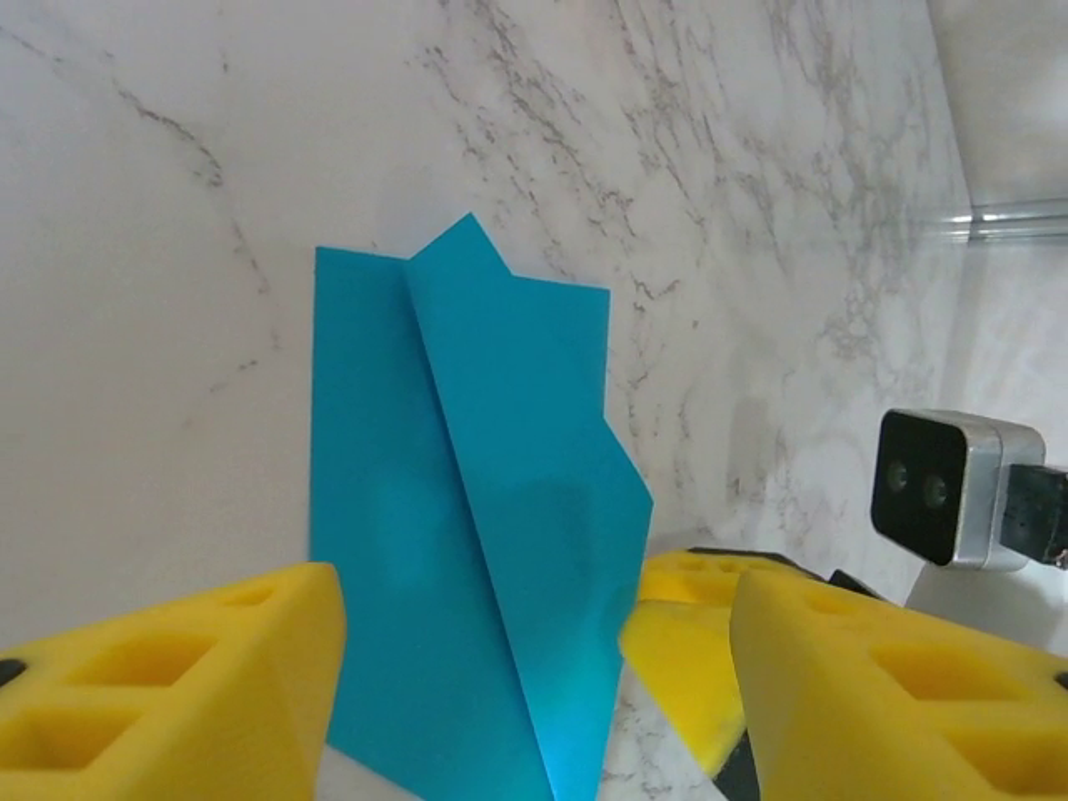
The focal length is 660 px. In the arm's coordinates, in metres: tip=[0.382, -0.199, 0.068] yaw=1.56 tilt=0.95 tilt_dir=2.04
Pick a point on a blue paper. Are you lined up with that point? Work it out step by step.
Blue paper: pixel (558, 499)
Spot straight below the gripper: (318, 517)
Offset right in the image ≈ 0.063 m
Offset up in the image ≈ -0.008 m (as if seen from straight overhead; perspective puts the point's pixel above the landing spot)
Image right, in the arm's axes = (cos(yaw), sin(yaw)) = (cos(1.56), sin(1.56)) = (0.011, 1.000)
Image up, in the arm's axes = (-sin(yaw), cos(yaw)) = (-1.000, 0.011)
Move = offset right × image right + offset up × image up = 0.063 × (0.011, 1.000) + (-0.008) × (-1.000, 0.011) = (0.009, 0.063) m
New position = tip + move = (0.382, -0.199) + (0.009, 0.063) = (0.391, -0.136) m
Length of the move = √(0.009² + 0.063²) = 0.064 m
Lined up (within 0.02 m)? 0.064 ≥ 0.02, so no
